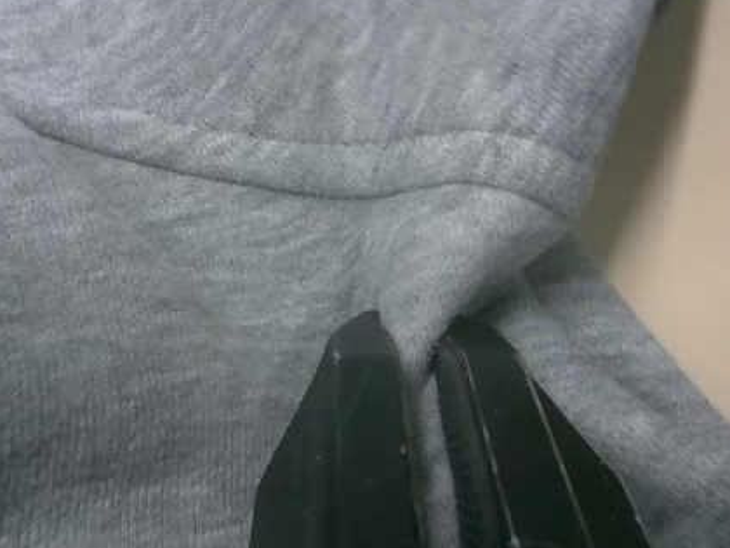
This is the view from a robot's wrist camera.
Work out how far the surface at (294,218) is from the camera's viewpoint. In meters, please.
0.104 m
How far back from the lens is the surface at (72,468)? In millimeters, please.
74 mm
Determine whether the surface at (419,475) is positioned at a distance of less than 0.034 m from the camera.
No
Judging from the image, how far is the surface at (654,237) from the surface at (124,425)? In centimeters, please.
8.5 cm
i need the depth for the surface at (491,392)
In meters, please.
0.074 m
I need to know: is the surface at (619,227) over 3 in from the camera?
Yes
